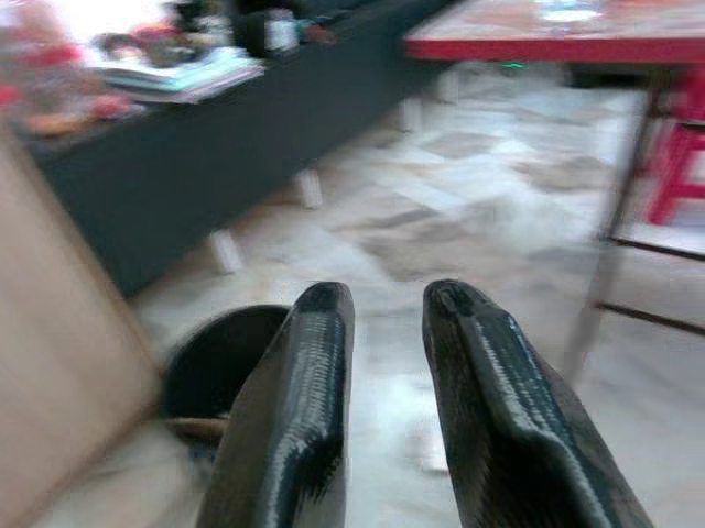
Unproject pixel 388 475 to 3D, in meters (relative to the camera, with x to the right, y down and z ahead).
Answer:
(0.058, 0.409, 0.844)

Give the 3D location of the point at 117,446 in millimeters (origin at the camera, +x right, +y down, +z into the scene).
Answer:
(-508, 395, 941)

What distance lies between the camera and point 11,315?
678 mm

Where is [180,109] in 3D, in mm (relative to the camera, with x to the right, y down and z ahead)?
(-381, -324, 963)

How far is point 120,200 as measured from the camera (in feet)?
3.04

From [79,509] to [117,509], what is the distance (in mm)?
77

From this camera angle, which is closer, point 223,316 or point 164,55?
point 223,316

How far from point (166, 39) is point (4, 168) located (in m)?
0.50

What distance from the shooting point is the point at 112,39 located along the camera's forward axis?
45.62 inches

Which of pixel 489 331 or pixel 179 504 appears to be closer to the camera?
pixel 489 331

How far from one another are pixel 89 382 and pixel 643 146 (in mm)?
1074

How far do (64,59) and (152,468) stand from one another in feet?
2.69

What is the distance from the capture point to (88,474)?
0.90 meters

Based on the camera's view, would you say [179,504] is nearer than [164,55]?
Yes

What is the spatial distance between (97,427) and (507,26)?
0.94 metres

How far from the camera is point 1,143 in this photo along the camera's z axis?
0.60 meters

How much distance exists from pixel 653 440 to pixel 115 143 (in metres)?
1.18

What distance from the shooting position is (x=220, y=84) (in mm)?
986

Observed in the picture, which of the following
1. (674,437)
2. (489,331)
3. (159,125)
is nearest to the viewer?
(489,331)

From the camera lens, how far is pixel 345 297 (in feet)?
0.27

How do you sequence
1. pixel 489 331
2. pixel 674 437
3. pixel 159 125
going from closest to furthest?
pixel 489 331 < pixel 674 437 < pixel 159 125

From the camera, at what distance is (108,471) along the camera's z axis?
901 mm

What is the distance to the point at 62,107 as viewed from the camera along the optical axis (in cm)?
87.4
